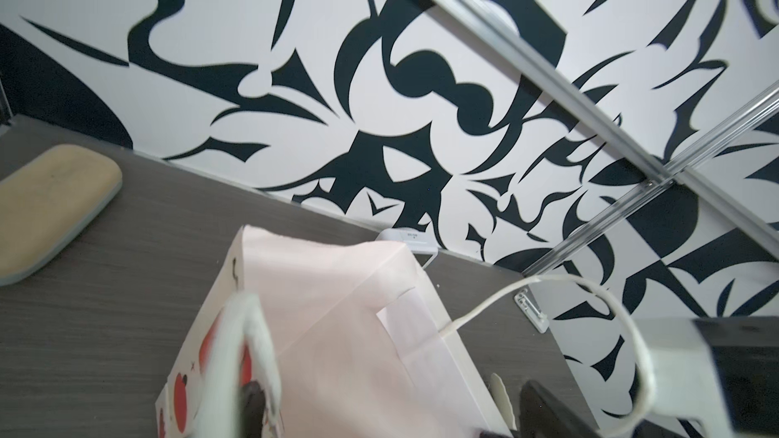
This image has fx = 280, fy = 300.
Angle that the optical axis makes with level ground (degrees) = 34
